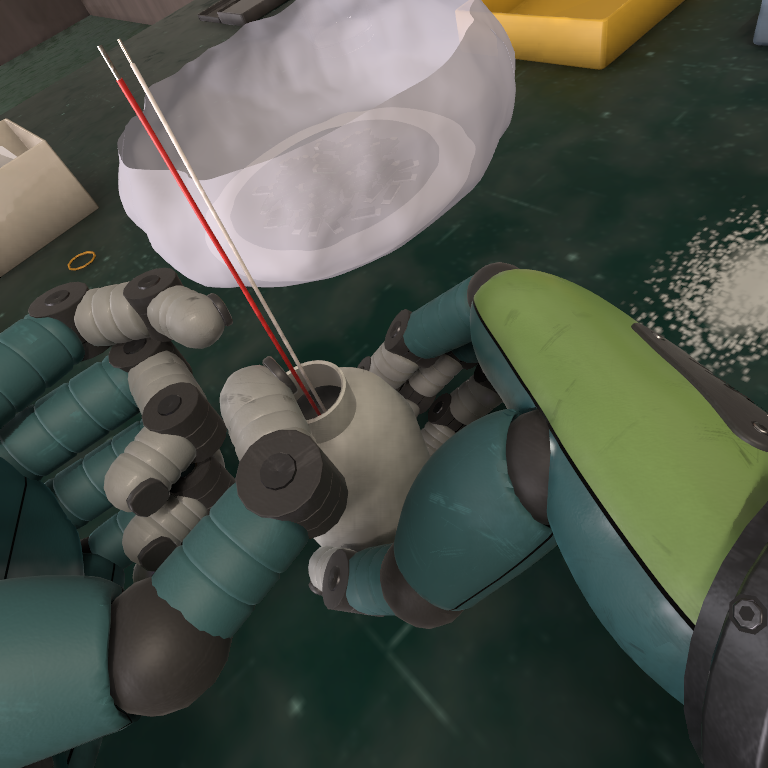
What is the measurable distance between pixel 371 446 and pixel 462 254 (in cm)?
21.1

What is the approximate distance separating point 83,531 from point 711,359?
0.32 m

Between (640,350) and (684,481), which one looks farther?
(640,350)

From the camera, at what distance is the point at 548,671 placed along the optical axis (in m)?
0.18

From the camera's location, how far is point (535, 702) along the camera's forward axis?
0.18m

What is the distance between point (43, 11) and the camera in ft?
15.01

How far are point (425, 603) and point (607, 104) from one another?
39.2 centimetres

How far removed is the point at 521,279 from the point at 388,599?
82 millimetres

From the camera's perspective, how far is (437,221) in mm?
353

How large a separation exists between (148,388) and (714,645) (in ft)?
0.40

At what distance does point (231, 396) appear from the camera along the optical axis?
0.11m

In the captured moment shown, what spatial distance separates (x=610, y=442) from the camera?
3.24 inches

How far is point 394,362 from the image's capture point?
0.18 metres

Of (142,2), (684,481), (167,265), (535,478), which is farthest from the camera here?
(142,2)

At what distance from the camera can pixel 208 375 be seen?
0.33 m

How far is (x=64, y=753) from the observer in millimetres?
117

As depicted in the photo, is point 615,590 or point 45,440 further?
point 45,440

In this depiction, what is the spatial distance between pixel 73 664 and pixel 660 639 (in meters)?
0.09

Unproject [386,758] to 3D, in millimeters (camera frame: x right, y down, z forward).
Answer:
(1, 129, 182)

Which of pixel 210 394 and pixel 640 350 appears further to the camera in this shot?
pixel 210 394

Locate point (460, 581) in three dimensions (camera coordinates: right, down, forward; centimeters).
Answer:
(1.6, 4.1, 10.8)

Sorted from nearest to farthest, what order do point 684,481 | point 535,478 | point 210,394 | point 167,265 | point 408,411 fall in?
point 684,481, point 535,478, point 408,411, point 210,394, point 167,265

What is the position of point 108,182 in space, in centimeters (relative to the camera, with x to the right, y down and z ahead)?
(-28.3, -20.7, 54.2)
